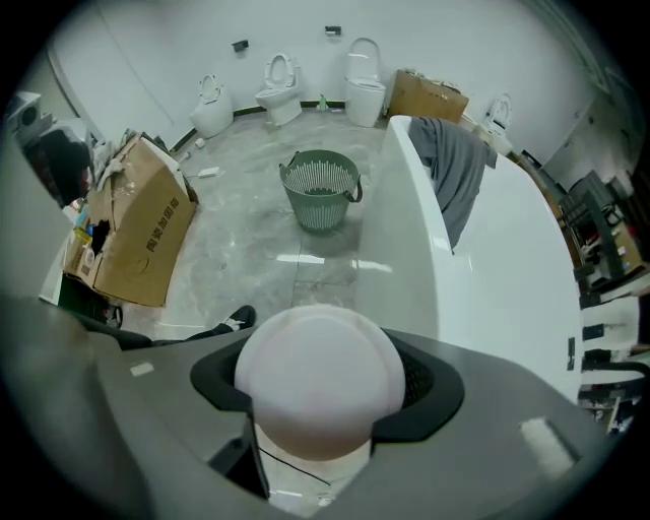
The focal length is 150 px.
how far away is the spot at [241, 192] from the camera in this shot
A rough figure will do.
Measured from the camera, the spot at [241, 192] is 98 cm away.
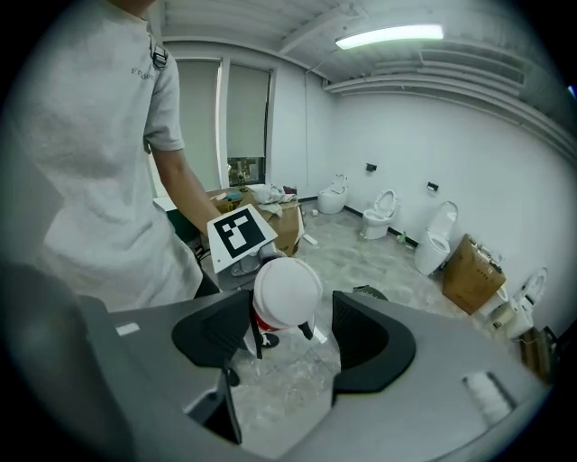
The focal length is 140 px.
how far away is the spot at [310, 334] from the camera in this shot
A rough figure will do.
Measured from the camera, the spot at [310, 334] is 15 cm away.
